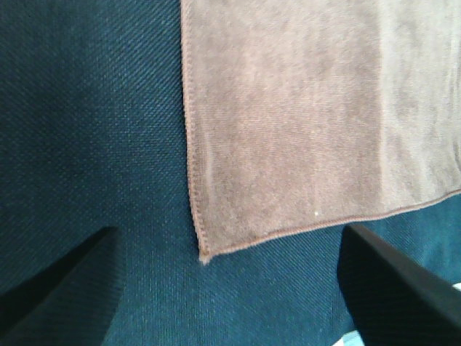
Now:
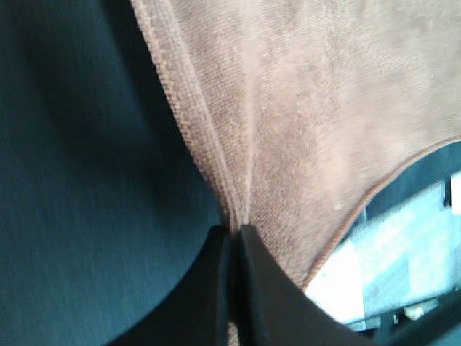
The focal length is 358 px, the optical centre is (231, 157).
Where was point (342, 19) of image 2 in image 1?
[379, 136]
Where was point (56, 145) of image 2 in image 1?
[182, 191]
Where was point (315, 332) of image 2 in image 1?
on the gripper
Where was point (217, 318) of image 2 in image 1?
on the gripper
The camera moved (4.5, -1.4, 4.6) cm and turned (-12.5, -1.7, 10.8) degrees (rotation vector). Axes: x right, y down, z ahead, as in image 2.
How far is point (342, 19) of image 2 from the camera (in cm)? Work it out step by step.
Match in image 1: (379, 136)
Lens distortion: small
With the camera's turn undone = (379, 136) rotated by (12.5, 1.7, -10.8) degrees = (384, 24)
Shift in x = 384 − 342 = 42 px
Pixels from centre = 384 − 231 = 153 px
Depth = (focal length × move right − pixels from centre × move ahead) / shift = (358 × 4.5 − 153 × 4.6) / 42 = (1611 − 703.8) / 42 = 907.2 / 42 = 21.6 cm
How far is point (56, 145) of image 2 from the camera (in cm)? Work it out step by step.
Match in image 1: (182, 191)
Lens distortion: small
With the camera's turn undone = (182, 191) rotated by (12.5, 1.7, -10.8) degrees = (193, 121)
Shift in x = 193 − 56 = 137 px
Pixels from centre = 193 − 231 = -38 px
Depth = (focal length × move right − pixels from centre × move ahead) / shift = (358 × 4.5 − (-38) × 4.6) / 137 = (1611 − (-174.8)) / 137 = 1785.8 / 137 = 13.0 cm
